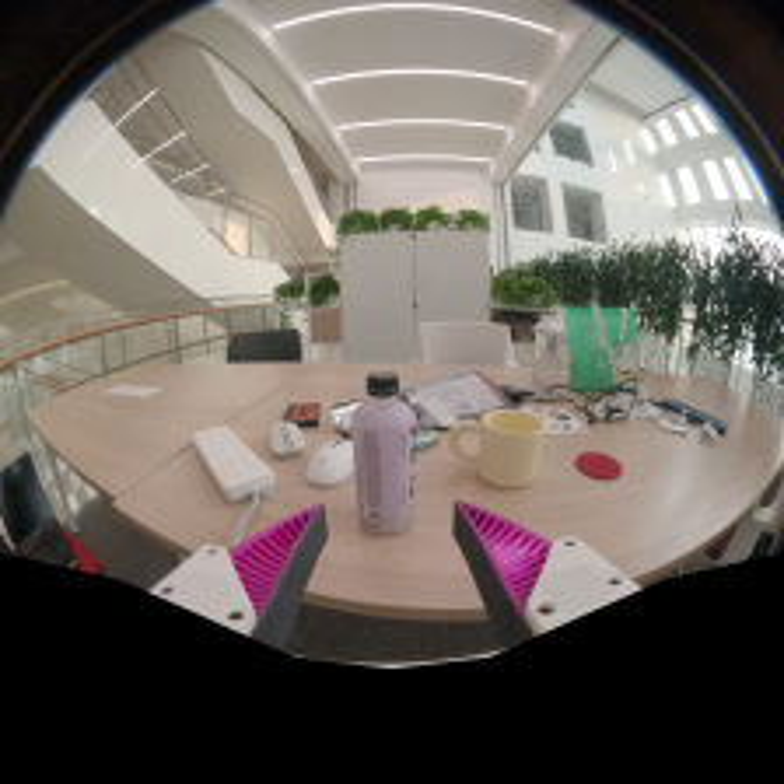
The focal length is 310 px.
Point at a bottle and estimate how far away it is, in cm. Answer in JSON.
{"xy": [383, 428], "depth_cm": 27.9}
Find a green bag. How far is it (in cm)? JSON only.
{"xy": [603, 341], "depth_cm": 74.9}
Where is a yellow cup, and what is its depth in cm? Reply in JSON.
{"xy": [509, 453], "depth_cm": 37.4}
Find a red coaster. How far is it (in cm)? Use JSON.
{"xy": [593, 463], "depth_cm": 42.0}
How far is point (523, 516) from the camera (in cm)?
32.8
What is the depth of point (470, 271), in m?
2.975
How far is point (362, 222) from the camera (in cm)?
297.3
